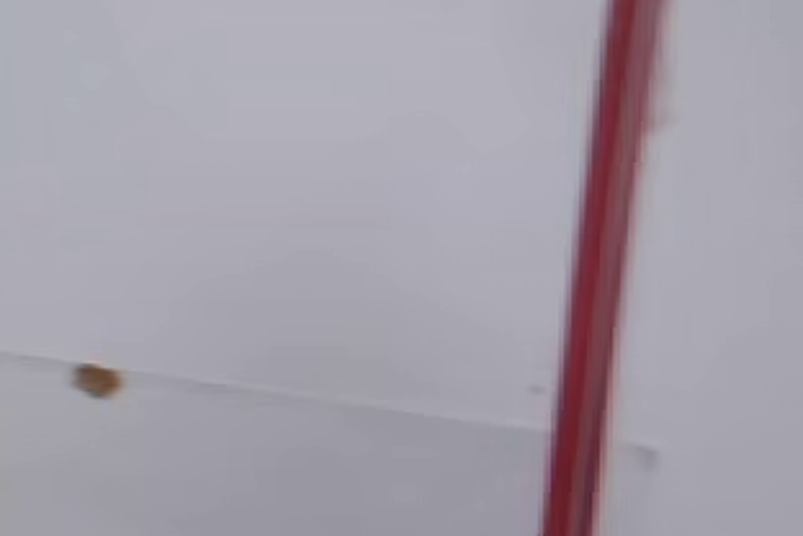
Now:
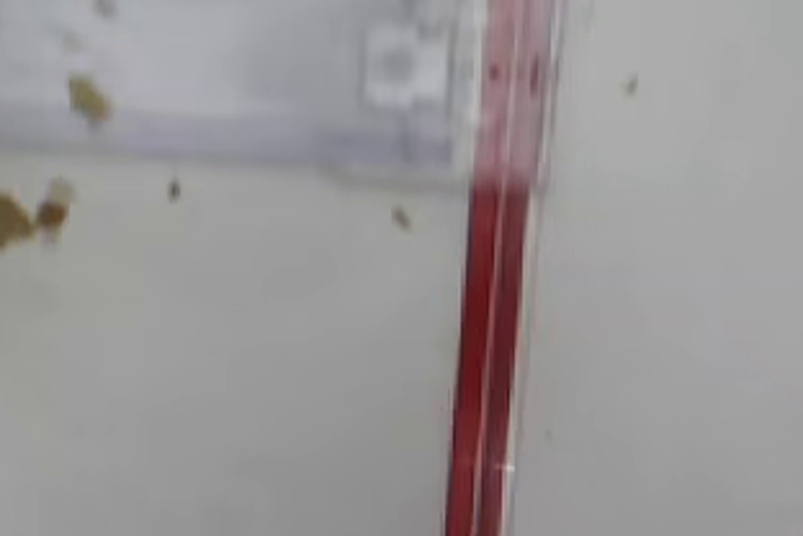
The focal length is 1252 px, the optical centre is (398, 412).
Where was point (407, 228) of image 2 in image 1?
out of view
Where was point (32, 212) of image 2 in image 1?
out of view
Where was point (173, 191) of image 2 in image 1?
out of view
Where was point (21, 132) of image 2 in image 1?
out of view
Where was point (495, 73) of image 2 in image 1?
out of view
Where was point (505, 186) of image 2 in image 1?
out of view
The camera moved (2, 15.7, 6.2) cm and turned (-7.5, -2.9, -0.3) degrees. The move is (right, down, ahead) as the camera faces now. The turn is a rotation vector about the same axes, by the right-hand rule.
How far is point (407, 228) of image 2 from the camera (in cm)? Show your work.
Match in image 1: out of view, so can't triangulate
Depth by eye ≈ 21.7 cm
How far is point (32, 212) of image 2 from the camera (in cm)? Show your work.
Match in image 1: out of view, so can't triangulate
Depth by eye ≈ 21.5 cm
